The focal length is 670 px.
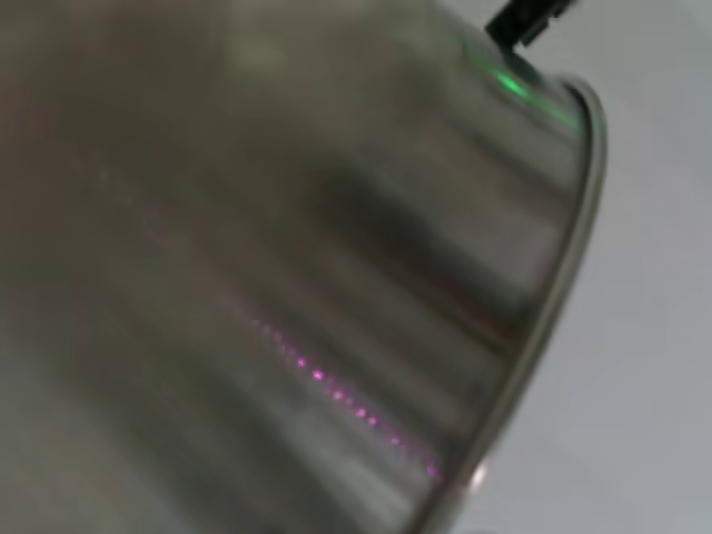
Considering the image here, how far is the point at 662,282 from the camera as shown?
0.418m

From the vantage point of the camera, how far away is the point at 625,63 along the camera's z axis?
424mm

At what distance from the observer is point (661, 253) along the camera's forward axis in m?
0.420
